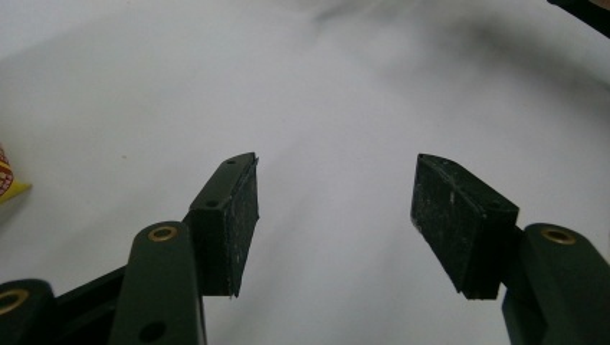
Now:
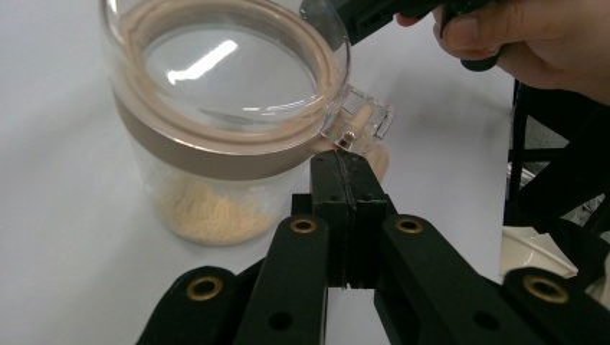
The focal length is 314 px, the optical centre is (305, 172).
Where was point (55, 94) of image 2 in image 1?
[209, 47]
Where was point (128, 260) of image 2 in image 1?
[274, 195]
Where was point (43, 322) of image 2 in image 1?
hidden
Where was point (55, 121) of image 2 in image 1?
[211, 70]
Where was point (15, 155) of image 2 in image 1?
[183, 94]
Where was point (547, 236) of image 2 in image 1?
out of view
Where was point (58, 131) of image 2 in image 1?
[213, 78]
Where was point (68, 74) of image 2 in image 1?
[218, 31]
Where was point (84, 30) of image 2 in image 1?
out of view
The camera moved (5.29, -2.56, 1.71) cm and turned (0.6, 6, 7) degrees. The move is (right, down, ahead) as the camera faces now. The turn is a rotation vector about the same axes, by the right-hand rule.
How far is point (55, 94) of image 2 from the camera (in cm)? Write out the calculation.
Same point in image 1: (209, 47)
Lens distortion: small
Without the rotation = (209, 47) rotated by (-0.6, -6, -7) degrees = (157, 61)
Shift in x = 157 − 55 = 102 px
Pixels from centre = 157 − 305 = -148 px
Depth = (focal length × move right − pixels from centre × move ahead) ÷ shift = (314 × 5.29 − (-148) × 1.71) ÷ 102 = (1661.06 − (-253.08)) ÷ 102 = 1914.14 ÷ 102 = 18.8 cm
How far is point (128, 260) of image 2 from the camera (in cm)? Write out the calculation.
Same point in image 1: (274, 195)
Lens distortion: small
Without the rotation = (274, 195) rotated by (-0.6, -6, -7) degrees = (244, 204)
Shift in x = 244 − 128 = 116 px
Pixels from centre = 244 − 305 = -61 px
Depth = (focal length × move right − pixels from centre × move ahead) ÷ shift = (314 × 5.29 − (-61) × 1.71) ÷ 116 = (1661.06 − (-104.31)) ÷ 116 = 1765.37 ÷ 116 = 15.2 cm
